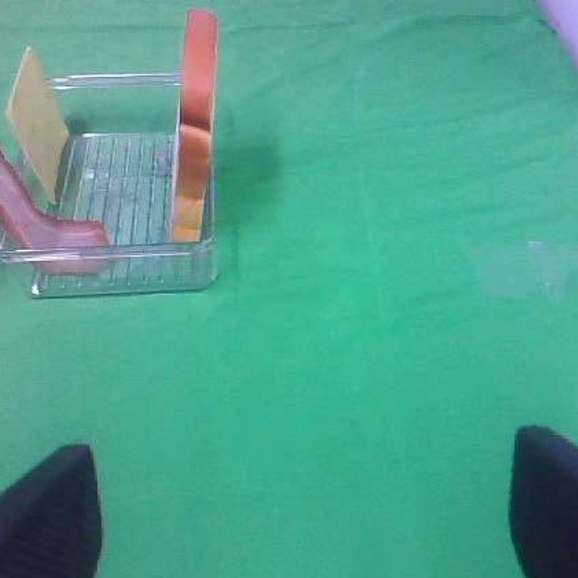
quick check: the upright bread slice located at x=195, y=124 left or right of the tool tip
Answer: left
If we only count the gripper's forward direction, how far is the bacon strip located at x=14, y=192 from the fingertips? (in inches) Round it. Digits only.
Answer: 13
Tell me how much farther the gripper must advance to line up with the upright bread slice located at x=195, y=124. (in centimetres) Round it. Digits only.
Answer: 32
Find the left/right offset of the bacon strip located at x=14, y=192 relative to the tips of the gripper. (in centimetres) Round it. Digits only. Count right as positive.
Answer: -17
